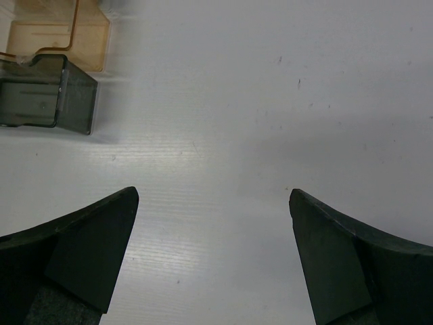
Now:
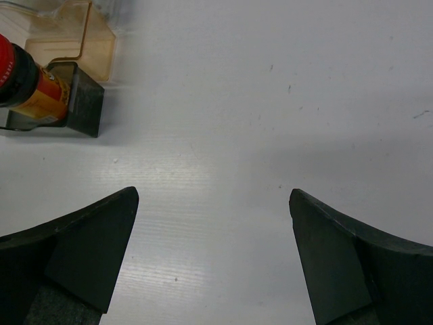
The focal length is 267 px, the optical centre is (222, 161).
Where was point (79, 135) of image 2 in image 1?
[71, 133]
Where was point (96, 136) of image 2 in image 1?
[89, 133]
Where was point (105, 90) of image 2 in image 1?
[98, 83]
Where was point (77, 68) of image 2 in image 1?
[67, 61]
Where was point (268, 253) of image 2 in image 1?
[272, 258]
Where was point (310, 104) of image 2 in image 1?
[320, 101]
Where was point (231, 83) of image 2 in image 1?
[235, 76]
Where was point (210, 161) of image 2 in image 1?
[213, 161]
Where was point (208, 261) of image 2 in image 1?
[211, 265]
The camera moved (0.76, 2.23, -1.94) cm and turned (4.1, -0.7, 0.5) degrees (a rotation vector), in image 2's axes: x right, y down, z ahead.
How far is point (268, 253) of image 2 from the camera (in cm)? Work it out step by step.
In image 1: (272, 258)
Lens distortion: small
Corrected for the turn = (272, 258) rotated by (-4.1, 0.7, -0.5) degrees = (278, 280)
Parallax in y = 280 - 253 = 27 px
Pixels from centre = 280 - 161 = 119 px
Depth = (focal length * move down - pixels from centre * move ahead) / parallax = (267 * 2.23 - 119 * (-1.94)) / 27 = (595.41 - (-230.86)) / 27 = 826.27 / 27 = 30.6 cm
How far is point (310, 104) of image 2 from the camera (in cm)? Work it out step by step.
In image 1: (320, 101)
Lens distortion: small
Corrected for the turn = (320, 101) rotated by (-4.1, 0.7, -0.5) degrees = (322, 120)
Parallax in y = 120 - 104 = 16 px
Pixels from centre = 120 - 161 = -41 px
Depth = (focal length * move down - pixels from centre * move ahead) / parallax = (267 * 2.23 - (-41) * (-1.94)) / 16 = (595.41 - 79.54) / 16 = 515.87 / 16 = 32.2 cm
